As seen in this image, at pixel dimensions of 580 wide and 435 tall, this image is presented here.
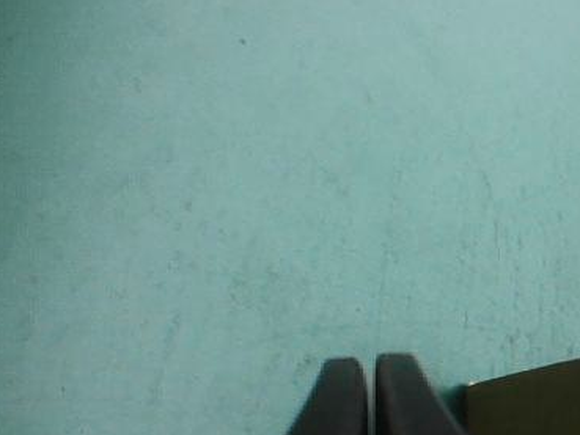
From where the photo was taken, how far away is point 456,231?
1.256 ft

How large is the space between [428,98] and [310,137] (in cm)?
8.0

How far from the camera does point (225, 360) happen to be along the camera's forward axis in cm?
30.8

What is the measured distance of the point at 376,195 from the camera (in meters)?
0.37

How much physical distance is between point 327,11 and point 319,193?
0.10 meters

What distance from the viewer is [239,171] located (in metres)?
0.34

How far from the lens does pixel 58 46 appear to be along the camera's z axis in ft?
1.05

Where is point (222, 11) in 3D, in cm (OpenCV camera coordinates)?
(-3.1, -9.5, 36.1)

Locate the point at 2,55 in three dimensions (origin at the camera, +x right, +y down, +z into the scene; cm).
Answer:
(-10.8, -6.2, 30.9)

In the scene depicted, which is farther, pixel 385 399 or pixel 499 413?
pixel 499 413

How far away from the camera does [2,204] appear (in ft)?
0.95

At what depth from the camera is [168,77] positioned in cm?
33.8

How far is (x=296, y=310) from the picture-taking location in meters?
0.33

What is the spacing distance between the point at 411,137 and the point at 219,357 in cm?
15.4

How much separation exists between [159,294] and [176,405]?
0.04 m

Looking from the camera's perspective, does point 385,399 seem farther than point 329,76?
No

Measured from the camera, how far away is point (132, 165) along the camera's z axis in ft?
1.04

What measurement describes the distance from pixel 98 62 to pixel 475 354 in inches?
8.37

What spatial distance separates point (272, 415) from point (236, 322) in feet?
0.13

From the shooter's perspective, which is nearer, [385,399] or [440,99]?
[385,399]

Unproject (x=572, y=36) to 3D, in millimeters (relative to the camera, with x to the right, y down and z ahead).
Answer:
(178, -114, 477)
